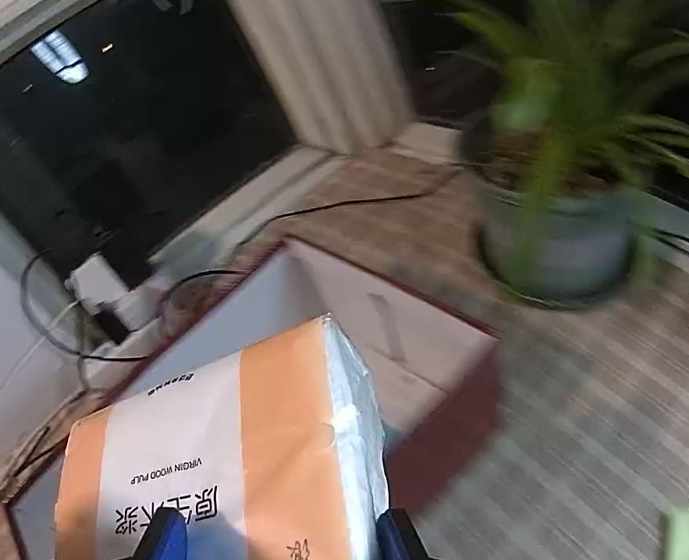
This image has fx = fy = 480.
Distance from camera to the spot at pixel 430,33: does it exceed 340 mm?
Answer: yes
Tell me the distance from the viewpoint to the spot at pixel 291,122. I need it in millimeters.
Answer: Approximately 636 mm.
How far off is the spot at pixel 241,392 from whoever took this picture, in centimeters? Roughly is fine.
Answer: Its depth is about 13 cm.
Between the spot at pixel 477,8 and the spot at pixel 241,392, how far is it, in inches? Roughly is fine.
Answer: Best guess: 13 in.
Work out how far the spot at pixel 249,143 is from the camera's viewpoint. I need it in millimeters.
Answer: Roughly 610 mm from the viewpoint.
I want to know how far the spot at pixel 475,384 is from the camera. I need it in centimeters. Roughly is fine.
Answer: It's about 25 cm away.
